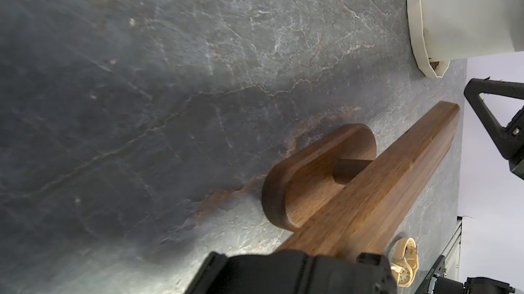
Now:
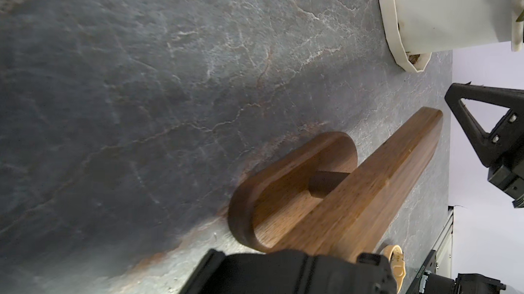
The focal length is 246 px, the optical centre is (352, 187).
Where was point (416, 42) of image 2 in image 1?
[439, 47]
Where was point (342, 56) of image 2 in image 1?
[375, 53]
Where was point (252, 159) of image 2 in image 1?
[300, 128]
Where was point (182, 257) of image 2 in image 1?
[243, 199]
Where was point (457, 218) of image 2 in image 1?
[465, 229]
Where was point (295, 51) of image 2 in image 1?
[339, 41]
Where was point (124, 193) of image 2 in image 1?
[209, 133]
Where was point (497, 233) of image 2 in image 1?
[506, 245]
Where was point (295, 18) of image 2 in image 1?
[341, 14]
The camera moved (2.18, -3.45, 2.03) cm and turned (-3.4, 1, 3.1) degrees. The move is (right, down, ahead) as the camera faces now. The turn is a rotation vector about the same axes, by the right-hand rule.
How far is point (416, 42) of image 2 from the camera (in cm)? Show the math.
Same point in image 1: (439, 47)
Lens distortion: small, but non-square pixels can throw off triangulation
Estimated depth ≈ 31.2 cm
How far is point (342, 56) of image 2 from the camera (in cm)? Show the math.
Same point in image 1: (375, 53)
Lens distortion: small, but non-square pixels can throw off triangulation
Estimated depth ≈ 23.8 cm
